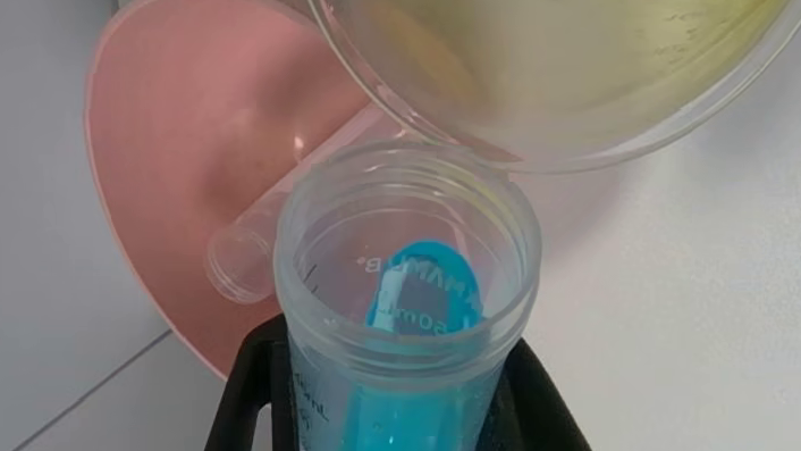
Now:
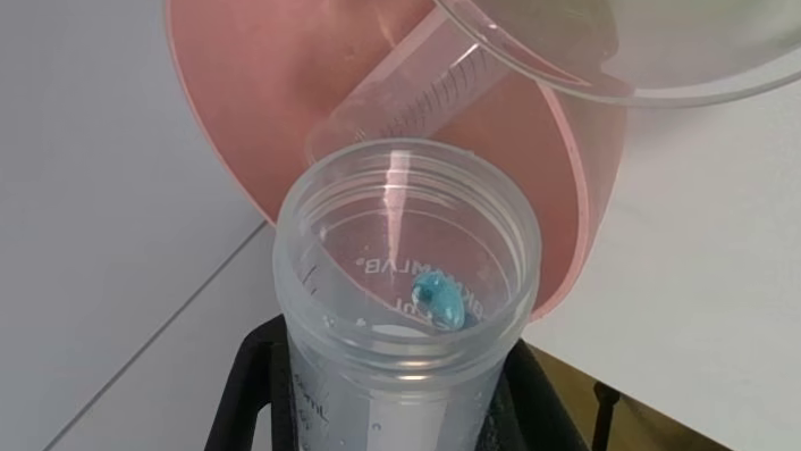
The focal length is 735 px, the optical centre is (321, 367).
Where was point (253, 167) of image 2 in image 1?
[156, 264]
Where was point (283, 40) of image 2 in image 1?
[196, 148]
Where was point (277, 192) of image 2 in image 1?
[178, 293]
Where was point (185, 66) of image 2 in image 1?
[98, 157]
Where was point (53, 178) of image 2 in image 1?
out of view
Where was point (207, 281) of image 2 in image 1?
[96, 388]
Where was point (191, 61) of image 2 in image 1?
[104, 154]
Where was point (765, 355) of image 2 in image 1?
out of view
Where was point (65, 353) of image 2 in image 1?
out of view
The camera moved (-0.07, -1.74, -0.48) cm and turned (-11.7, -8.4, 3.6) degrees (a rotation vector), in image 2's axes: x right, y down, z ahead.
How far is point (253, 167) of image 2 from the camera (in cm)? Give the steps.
Same point in image 1: (156, 264)
Lens distortion: small
Corrected for the turn = (156, 264) rotated by (11.7, 8.4, -3.6) degrees = (250, 116)
Shift in y = 116 - 167 = -51 px
Pixels from centre = 116 - 367 = -251 px
Depth = (focal length * move down - pixels from centre * move ahead) / shift = (735 * (-1.74) - (-251) * (-0.48)) / (-51) = (-1278.9 - 120.48) / (-51) = -1399.38 / (-51) = 27.4 cm
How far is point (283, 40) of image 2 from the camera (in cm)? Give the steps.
Same point in image 1: (196, 148)
Lens distortion: small
Corrected for the turn = (196, 148) rotated by (11.7, 8.4, -3.6) degrees = (280, -18)
Shift in y = -18 - 40 = -58 px
Pixels from centre = -18 - 367 = -385 px
Depth = (focal length * move down - pixels from centre * move ahead) / shift = (735 * (-1.74) - (-385) * (-0.48)) / (-58) = (-1278.9 - 184.8) / (-58) = -1463.7 / (-58) = 25.2 cm
